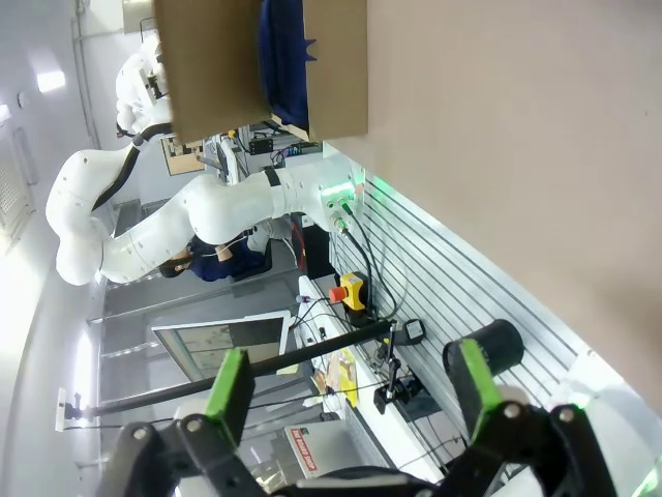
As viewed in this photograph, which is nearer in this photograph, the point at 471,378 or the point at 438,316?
the point at 471,378

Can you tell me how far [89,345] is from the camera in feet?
10.833

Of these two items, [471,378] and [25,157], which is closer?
[471,378]

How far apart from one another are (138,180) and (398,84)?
16.835 ft

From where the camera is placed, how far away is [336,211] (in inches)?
35.00

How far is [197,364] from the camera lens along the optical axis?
1.055m

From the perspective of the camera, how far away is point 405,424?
2.461ft

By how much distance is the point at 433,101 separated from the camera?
34.8 cm

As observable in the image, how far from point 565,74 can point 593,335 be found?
198 millimetres

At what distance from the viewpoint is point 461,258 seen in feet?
1.943

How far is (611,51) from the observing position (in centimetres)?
16.2

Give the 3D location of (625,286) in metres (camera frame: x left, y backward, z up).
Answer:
(-0.206, -0.202, -0.021)

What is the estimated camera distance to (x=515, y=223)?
0.966ft

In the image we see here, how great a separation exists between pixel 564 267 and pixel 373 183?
584mm

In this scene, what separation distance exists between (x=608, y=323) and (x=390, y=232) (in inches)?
23.04

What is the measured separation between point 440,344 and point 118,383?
11.914 ft

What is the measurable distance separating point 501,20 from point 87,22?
5.789 meters

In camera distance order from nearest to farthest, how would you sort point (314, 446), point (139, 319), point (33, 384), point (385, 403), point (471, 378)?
point (471, 378) < point (385, 403) < point (314, 446) < point (33, 384) < point (139, 319)

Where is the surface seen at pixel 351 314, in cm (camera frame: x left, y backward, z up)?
(-5.4, -98.9, -15.7)

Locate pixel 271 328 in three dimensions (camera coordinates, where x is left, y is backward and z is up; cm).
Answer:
(16.7, -102.0, -20.5)

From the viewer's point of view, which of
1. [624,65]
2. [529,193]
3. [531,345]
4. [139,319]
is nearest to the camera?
[624,65]

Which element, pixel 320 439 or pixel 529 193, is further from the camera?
pixel 320 439

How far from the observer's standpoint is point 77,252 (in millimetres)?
663
